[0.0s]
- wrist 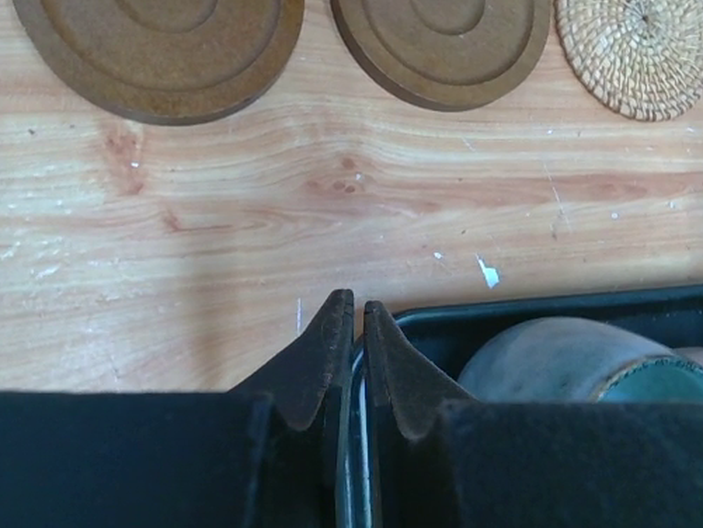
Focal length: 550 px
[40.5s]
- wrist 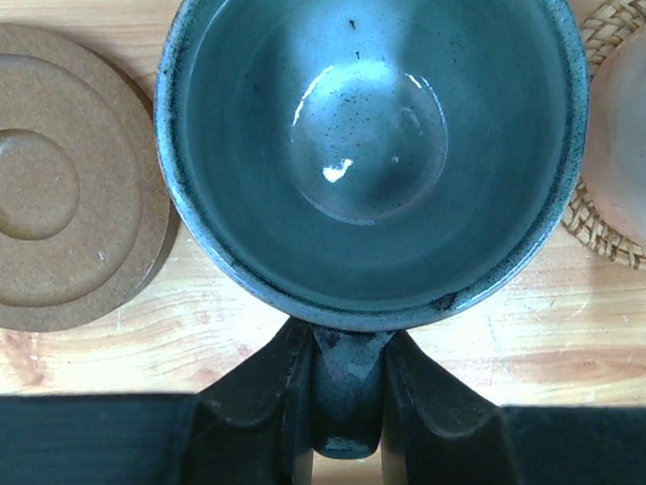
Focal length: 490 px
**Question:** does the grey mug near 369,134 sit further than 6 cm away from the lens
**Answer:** Yes.

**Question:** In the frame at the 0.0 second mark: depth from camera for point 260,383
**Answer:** 8.7 cm.

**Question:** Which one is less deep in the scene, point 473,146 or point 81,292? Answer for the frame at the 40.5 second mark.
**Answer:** Point 473,146.

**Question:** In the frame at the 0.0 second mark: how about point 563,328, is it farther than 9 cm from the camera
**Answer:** Yes.

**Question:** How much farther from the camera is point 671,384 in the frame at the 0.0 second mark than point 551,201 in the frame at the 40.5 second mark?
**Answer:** 9.4 cm.

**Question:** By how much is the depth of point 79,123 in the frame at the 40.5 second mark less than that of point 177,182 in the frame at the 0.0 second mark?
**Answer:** 4.1 cm.

